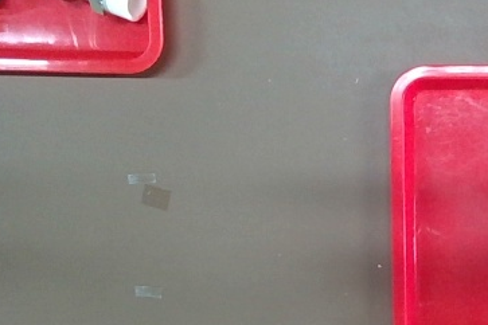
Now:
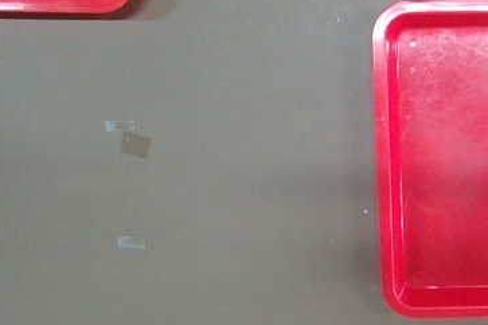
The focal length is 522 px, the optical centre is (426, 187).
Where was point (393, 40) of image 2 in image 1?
[410, 102]
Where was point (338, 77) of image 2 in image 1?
[355, 135]
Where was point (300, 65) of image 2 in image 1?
[319, 123]
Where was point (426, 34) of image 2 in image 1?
[442, 96]
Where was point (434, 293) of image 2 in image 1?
out of view
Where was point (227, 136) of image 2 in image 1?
[246, 190]
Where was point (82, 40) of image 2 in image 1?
[109, 97]
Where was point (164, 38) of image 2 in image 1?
[188, 96]
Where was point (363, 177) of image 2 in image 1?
[378, 233]
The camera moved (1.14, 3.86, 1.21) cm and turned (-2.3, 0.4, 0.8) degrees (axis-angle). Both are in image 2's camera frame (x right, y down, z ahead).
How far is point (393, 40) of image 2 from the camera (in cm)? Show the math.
In image 1: (410, 102)
Lens distortion: small
Without the rotation = (410, 102) rotated by (2.3, -0.4, -0.8) degrees = (405, 81)
Parallax in y = 81 - 40 = 41 px
Pixels from centre = 81 - 187 = -106 px
Depth = (focal length * move down - pixels from centre * move ahead) / parallax = (522 * 3.86 - (-106) * 1.21) / 41 = (2014.92 - (-128.26)) / 41 = 2143.18 / 41 = 52.3 cm
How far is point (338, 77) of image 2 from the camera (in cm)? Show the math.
In image 1: (355, 135)
Lens distortion: small
Without the rotation = (355, 135) rotated by (2.3, -0.4, -0.8) degrees = (350, 115)
Parallax in y = 115 - 77 = 38 px
Pixels from centre = 115 - 187 = -72 px
Depth = (focal length * move down - pixels from centre * move ahead) / parallax = (522 * 3.86 - (-72) * 1.21) / 38 = (2014.92 - (-87.12)) / 38 = 2102.04 / 38 = 55.3 cm
